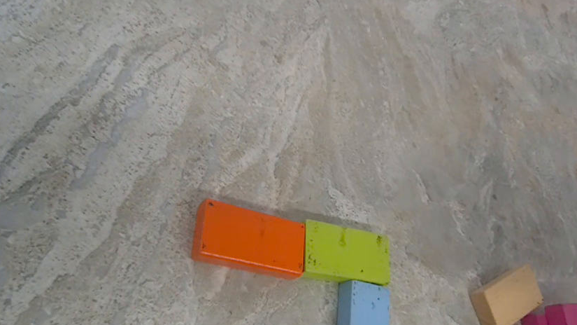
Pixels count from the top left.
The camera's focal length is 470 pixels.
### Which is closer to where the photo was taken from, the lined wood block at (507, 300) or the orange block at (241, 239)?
The orange block is the nearer one.

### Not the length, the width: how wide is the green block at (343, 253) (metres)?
0.030 metres, roughly.

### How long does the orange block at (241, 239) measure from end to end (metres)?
It's 0.062 metres long.

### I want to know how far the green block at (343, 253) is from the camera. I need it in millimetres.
Roughly 282 millimetres.

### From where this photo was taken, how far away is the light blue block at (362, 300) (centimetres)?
27.9 centimetres from the camera.

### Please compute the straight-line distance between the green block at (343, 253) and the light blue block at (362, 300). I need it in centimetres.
roughly 2.8 centimetres

